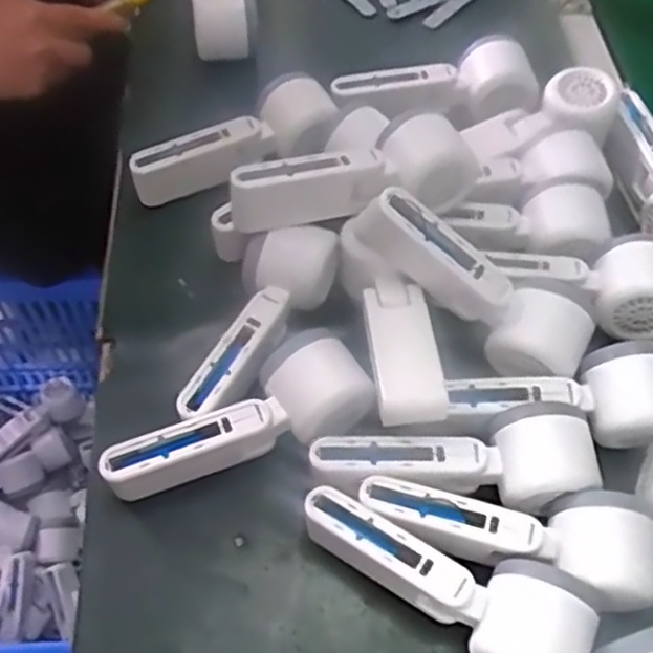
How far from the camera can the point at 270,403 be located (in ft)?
1.48

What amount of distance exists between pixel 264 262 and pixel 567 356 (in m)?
0.20

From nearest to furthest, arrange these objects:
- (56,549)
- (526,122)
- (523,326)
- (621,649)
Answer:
(621,649), (523,326), (526,122), (56,549)

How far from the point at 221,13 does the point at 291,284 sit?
0.920 feet

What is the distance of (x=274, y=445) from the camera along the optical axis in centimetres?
46.3

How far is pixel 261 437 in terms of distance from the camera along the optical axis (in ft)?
1.48

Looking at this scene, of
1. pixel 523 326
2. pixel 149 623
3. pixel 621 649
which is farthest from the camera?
pixel 523 326

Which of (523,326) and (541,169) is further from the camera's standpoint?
(541,169)

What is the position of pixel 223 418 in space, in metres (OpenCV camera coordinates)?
(-0.061, 0.055, 0.437)

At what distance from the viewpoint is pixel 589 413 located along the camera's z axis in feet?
1.51

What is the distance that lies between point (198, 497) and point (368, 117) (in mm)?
316

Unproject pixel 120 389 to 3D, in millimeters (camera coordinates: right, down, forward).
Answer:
(-133, 41, 473)

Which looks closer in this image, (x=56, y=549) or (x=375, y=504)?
(x=375, y=504)

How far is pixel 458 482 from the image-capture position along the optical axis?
0.43 meters

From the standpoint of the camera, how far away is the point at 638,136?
1.923 ft

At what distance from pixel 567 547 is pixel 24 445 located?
2.790ft

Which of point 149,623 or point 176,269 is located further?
point 176,269

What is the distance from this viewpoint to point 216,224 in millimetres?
527

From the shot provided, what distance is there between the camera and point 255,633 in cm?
41.2

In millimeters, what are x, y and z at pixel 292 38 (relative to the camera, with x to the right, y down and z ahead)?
(-31, -263, 698)

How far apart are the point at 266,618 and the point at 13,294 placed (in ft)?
2.09

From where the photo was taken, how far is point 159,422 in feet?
1.44

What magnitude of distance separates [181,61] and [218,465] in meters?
0.39
